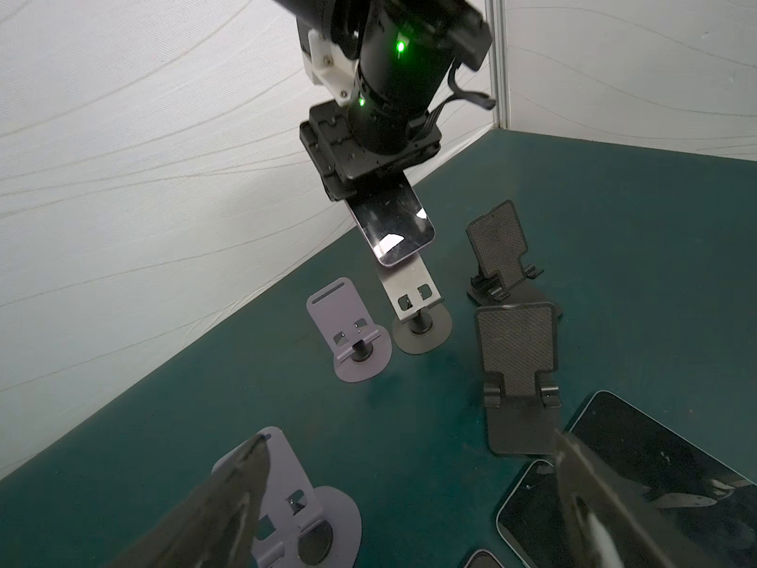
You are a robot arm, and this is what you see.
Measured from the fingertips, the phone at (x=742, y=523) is twelve inches away.
